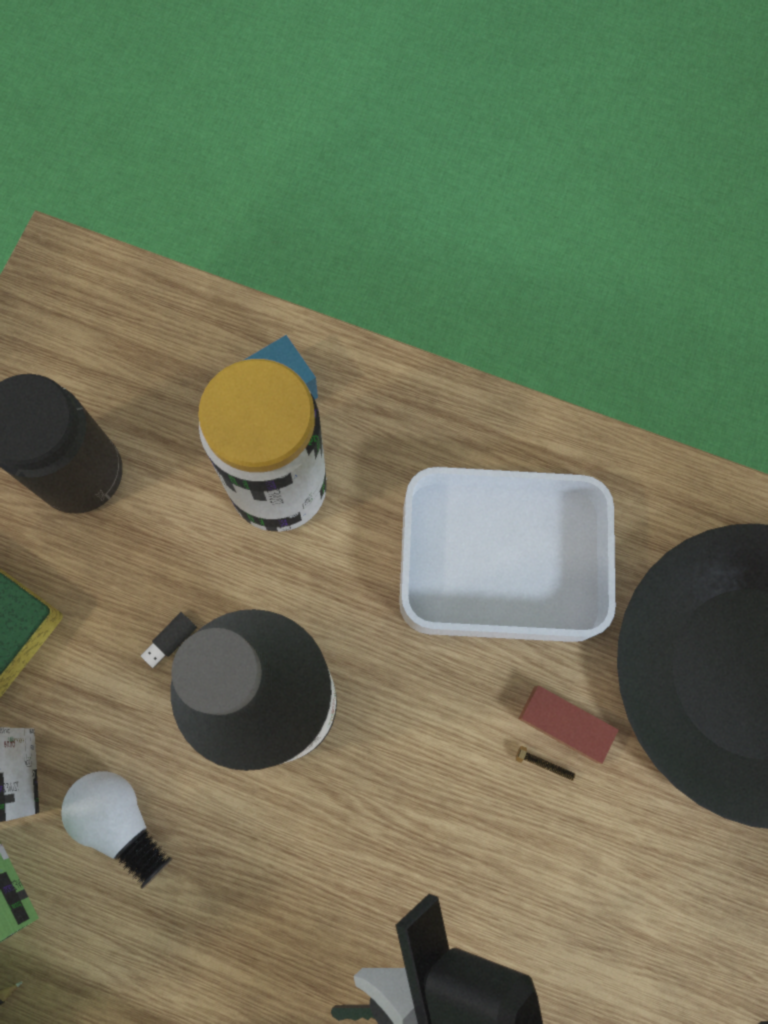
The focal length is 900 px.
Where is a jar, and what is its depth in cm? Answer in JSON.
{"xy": [265, 443], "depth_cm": 49.5}
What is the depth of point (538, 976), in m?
0.575
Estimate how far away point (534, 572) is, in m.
0.636
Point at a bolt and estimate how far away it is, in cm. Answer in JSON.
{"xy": [543, 763], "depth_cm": 60.0}
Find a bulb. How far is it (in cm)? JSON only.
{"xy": [112, 824], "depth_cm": 55.1}
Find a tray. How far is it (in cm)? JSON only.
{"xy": [507, 555], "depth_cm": 63.9}
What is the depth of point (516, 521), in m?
0.645
